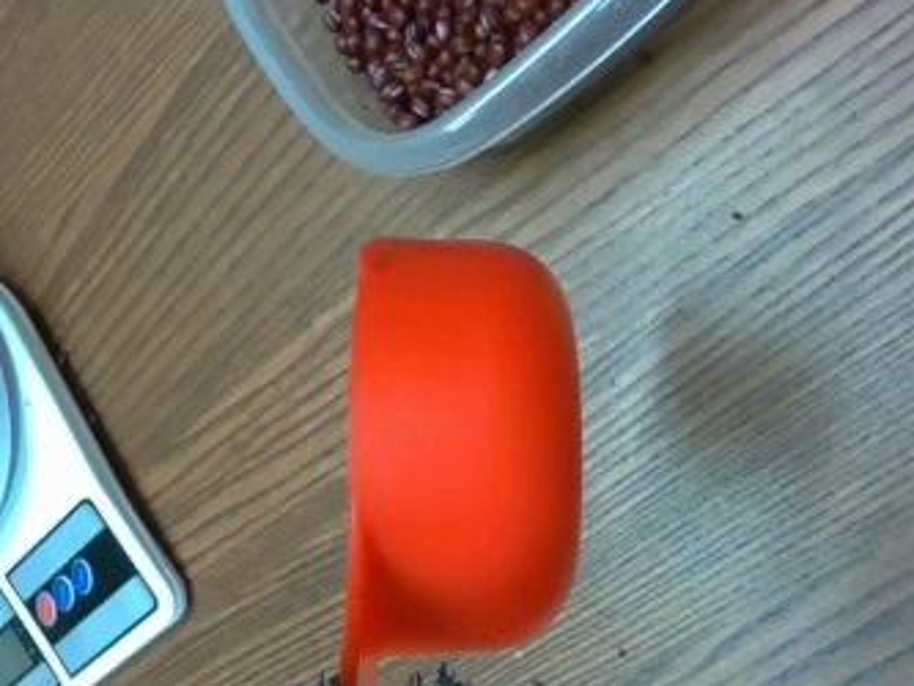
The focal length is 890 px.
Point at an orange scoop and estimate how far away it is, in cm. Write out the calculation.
Location: (465, 352)
Edge pixels: (351, 551), (576, 561)
Size in the image = sqrt((576 - 351)**2 + (561 - 551)**2) = 225 px
True size ~ 2.5 cm
Depth = focal length * true size / size in the image = 890 * 2.5 / 225 = 9.9 cm
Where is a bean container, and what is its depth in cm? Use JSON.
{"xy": [344, 105], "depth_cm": 25.4}
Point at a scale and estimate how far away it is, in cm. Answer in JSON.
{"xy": [39, 594], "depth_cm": 38.7}
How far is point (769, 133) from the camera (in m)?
0.258
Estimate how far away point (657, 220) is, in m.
0.274
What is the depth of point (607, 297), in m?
0.283
